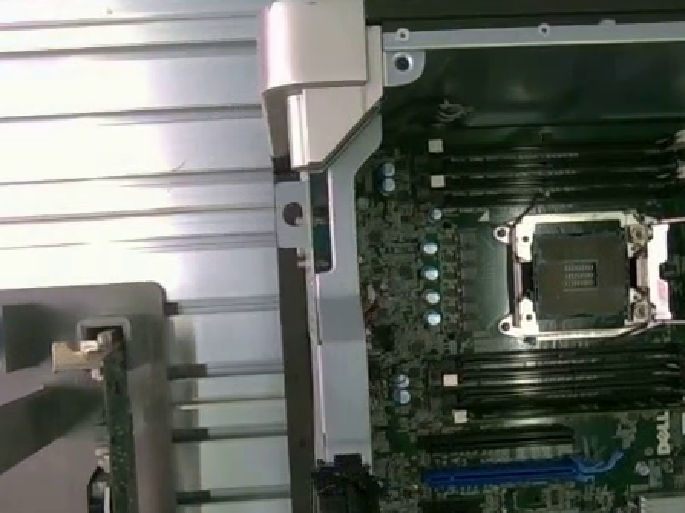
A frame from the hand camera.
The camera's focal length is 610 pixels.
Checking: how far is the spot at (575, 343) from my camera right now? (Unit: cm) 36.6 cm
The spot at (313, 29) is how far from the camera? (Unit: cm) 21.2 cm
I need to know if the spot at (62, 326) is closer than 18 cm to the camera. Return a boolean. false
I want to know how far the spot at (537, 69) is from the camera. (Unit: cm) 25.9 cm
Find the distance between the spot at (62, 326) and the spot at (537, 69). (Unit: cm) 29.6 cm
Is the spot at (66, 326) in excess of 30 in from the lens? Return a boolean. false
